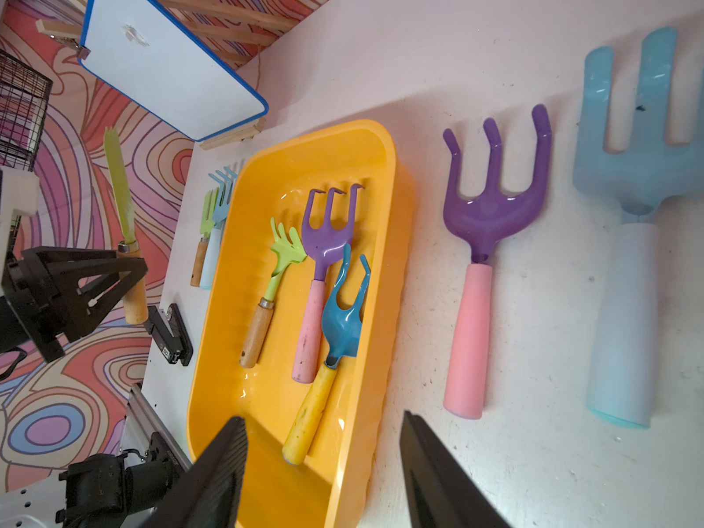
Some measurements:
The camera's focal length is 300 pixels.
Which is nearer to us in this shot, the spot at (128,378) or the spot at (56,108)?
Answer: the spot at (56,108)
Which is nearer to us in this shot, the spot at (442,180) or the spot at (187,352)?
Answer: the spot at (442,180)
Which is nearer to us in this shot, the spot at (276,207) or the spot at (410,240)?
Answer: the spot at (410,240)
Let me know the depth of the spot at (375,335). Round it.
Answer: 23 cm
